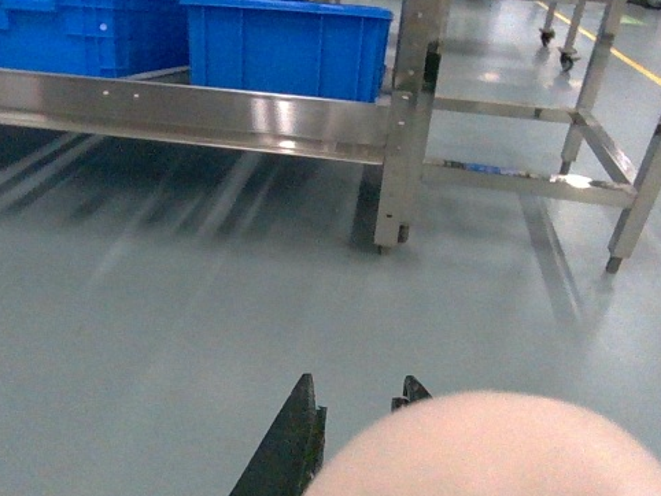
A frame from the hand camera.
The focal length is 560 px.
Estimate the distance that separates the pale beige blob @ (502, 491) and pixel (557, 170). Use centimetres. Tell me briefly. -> Approximately 180.5cm.
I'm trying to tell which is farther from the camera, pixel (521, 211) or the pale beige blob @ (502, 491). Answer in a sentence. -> Pixel (521, 211) lies farther out.
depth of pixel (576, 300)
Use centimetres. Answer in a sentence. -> The camera is 114.1cm from pixel (576, 300).
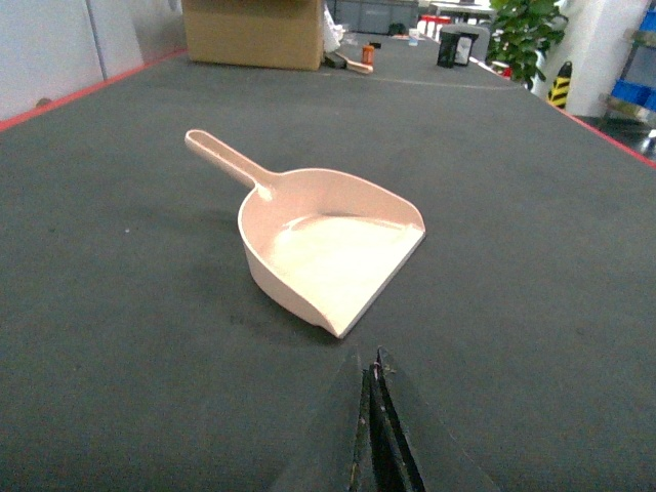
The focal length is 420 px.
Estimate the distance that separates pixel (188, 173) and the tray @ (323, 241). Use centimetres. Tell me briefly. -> Approximately 28.5cm.
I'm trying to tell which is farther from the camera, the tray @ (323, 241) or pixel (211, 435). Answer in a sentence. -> The tray @ (323, 241) lies farther out.
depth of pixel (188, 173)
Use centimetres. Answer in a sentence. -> The camera is 65.1cm from pixel (188, 173).
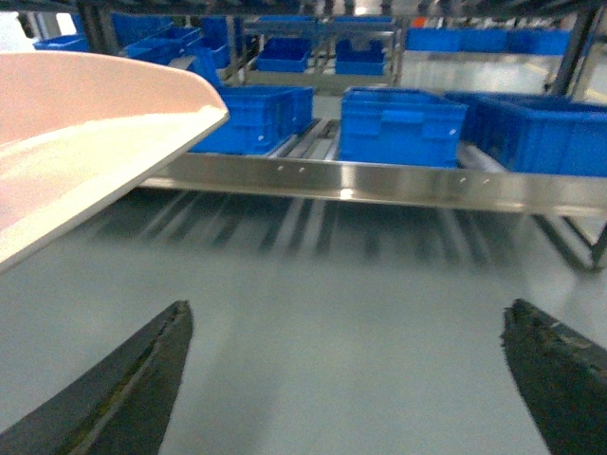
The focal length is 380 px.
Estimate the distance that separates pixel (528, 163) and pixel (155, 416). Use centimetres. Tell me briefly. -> Approximately 109.9cm.
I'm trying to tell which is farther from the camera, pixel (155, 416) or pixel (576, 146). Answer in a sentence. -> Pixel (576, 146) lies farther out.
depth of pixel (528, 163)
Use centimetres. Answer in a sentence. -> The camera is 97.8cm from pixel (528, 163).
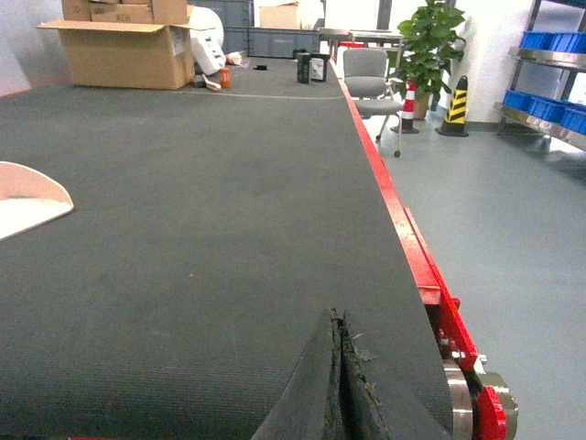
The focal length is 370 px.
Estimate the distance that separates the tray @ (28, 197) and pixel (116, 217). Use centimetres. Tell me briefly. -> Approximately 17.3cm.
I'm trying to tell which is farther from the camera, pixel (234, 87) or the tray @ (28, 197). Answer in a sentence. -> Pixel (234, 87) lies farther out.
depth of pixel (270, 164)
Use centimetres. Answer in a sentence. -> The camera is 83.1cm from pixel (270, 164).
